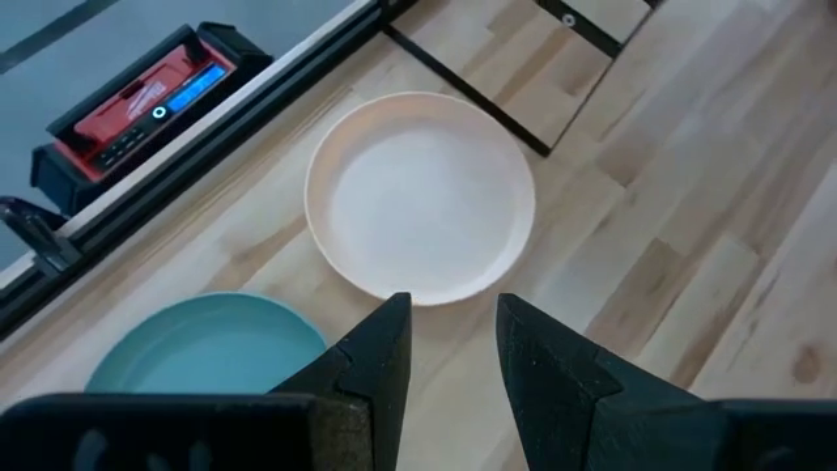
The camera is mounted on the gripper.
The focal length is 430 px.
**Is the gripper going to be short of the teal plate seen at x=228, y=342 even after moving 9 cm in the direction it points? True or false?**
true

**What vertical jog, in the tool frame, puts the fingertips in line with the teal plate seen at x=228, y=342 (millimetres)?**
125 mm down

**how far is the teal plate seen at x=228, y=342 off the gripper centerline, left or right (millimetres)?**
155 mm to the left

